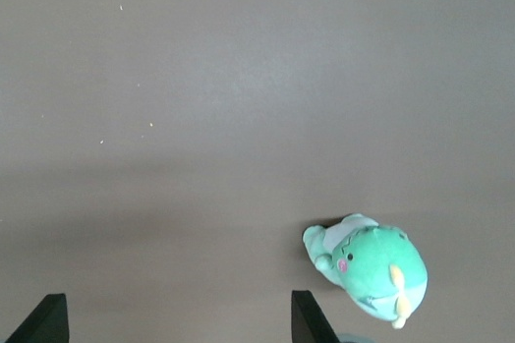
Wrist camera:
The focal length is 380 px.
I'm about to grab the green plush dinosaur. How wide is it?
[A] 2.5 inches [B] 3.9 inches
[B]
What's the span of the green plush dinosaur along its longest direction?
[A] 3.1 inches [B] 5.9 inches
[B]
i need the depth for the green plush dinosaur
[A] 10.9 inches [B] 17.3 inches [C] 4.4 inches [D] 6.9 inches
[B]
